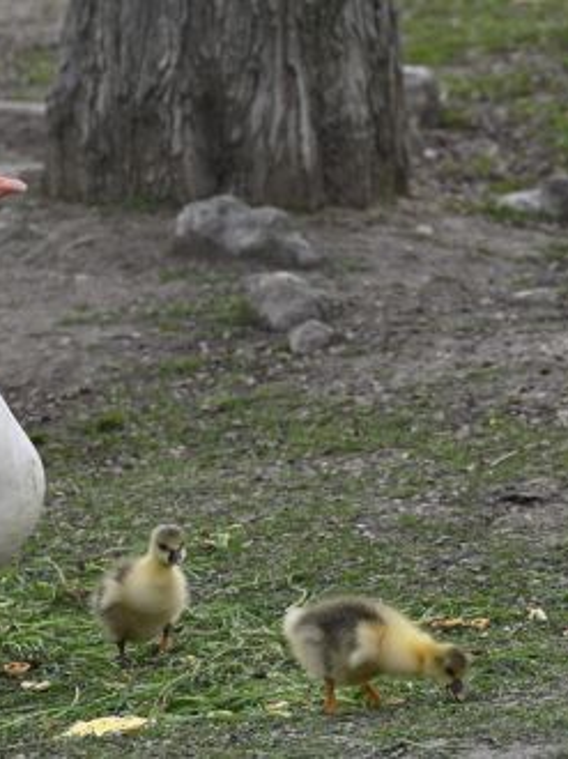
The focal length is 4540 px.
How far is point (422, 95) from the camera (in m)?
29.016
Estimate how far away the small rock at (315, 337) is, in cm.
2135.9
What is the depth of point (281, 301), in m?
22.031
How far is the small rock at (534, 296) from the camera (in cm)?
2235.9
